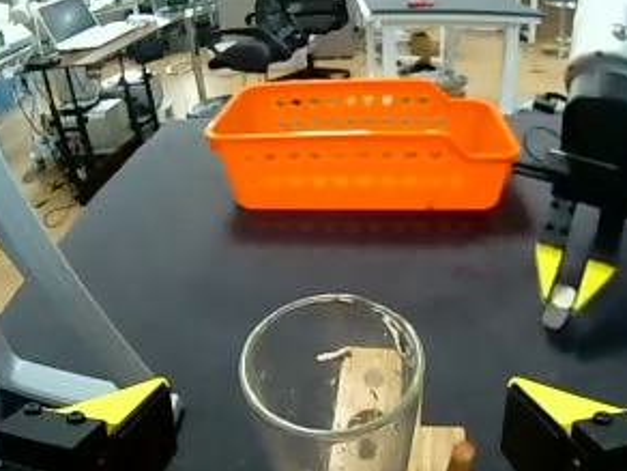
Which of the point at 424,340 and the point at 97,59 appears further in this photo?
the point at 97,59

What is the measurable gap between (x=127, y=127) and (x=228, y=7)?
1.60m

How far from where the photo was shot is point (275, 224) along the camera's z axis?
43.8 centimetres

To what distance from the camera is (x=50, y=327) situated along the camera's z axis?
34.1 cm

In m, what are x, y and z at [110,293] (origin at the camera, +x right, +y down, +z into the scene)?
(-0.179, 0.052, 0.373)

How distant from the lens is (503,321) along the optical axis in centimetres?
31.2

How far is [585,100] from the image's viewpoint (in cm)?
25.2

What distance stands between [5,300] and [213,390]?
1.72m

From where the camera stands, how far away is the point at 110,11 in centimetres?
439.5

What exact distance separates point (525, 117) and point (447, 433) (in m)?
0.53

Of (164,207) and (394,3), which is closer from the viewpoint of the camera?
(164,207)

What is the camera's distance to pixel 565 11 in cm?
359.6

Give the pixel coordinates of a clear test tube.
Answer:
[333,467]

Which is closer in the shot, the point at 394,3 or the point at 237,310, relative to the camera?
the point at 237,310

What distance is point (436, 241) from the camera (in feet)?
1.30

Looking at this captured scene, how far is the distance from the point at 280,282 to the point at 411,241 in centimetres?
12.2

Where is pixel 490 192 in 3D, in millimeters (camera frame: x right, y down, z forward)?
(168, -40, 408)

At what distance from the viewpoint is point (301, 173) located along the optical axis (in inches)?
16.55
